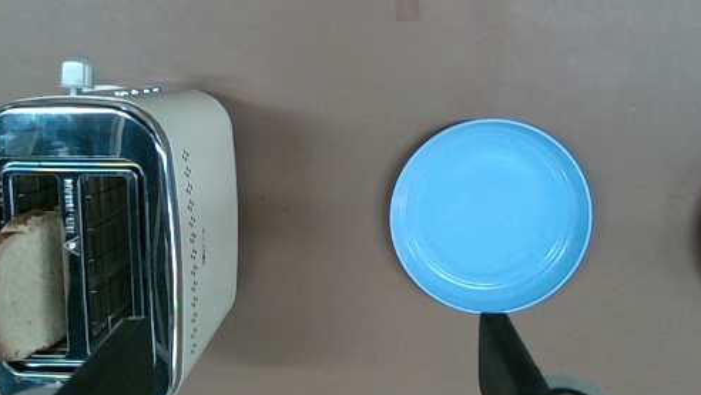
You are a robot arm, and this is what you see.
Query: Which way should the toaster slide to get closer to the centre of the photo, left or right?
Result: right
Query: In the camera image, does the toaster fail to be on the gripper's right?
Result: yes
